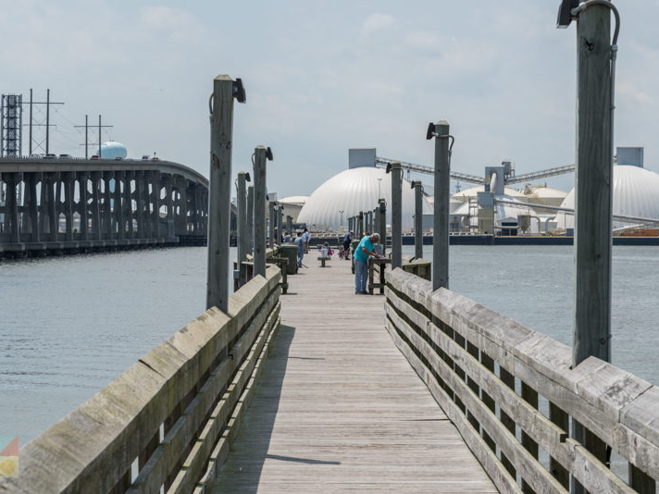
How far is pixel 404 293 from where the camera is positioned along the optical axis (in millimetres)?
14086

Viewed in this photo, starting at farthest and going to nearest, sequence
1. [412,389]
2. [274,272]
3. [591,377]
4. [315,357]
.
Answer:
1. [274,272]
2. [315,357]
3. [412,389]
4. [591,377]

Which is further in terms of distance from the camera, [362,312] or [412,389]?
[362,312]

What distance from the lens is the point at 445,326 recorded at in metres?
10.1

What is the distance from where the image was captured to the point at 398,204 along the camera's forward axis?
23.0 meters

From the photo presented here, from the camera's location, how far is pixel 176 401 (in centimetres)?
573

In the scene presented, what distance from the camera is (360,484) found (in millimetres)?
7176

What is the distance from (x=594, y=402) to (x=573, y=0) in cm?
231

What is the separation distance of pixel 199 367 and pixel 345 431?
267cm

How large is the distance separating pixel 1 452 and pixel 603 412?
107 inches

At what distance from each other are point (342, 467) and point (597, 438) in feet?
10.2

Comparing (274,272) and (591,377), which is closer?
(591,377)

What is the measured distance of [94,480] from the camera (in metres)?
3.69

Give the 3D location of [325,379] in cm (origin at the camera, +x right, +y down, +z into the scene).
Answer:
(-5, 171, 1227)

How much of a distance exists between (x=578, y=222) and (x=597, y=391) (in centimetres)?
116

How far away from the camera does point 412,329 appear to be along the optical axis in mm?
13359

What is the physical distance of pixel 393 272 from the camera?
668 inches

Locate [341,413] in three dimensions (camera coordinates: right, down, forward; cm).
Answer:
(13, 174, 996)

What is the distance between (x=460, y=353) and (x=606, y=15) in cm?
431

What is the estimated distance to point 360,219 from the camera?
57.3m

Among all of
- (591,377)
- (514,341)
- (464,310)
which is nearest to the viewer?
(591,377)

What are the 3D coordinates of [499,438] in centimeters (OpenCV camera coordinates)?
(124, 141, 698)
